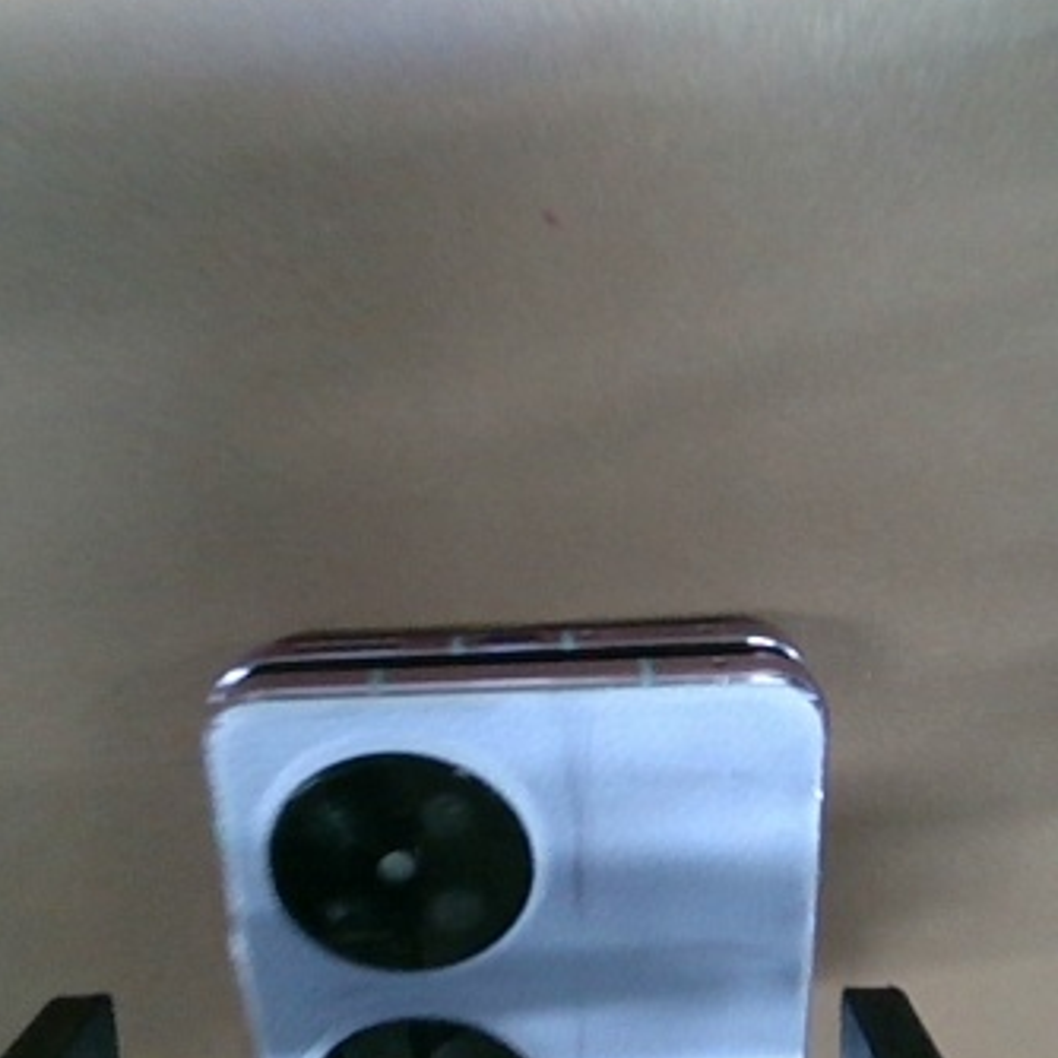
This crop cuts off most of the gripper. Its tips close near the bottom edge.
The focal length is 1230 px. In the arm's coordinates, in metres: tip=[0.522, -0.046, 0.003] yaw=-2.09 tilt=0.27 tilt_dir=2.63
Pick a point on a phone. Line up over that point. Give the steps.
Phone: at (517, 920)
Going straight down, the gripper lands at: (481, 1011)
Gap right in the image: about 0.005 m
Gap up in the image: about 0.019 m
Image right, in the arm's axes = (cos(yaw), sin(yaw)) = (cos(-2.09), sin(-2.09)) = (-0.496, -0.868)
Image up, in the arm's axes = (-sin(yaw), cos(yaw)) = (0.868, -0.496)
Move = gap right * image right + gap up * image up = 0.005 * (-0.496, -0.868) + 0.019 * (0.868, -0.496) = (0.014, -0.014) m
New position = tip + move = (0.522, -0.046) + (0.014, -0.014) = (0.536, -0.060) m
Distance to move = sqrt(0.014^2 + (-0.014)^2) = 0.01980 m
Already lined up (within 0.02 m)? 0.01980 < 0.02, so yes
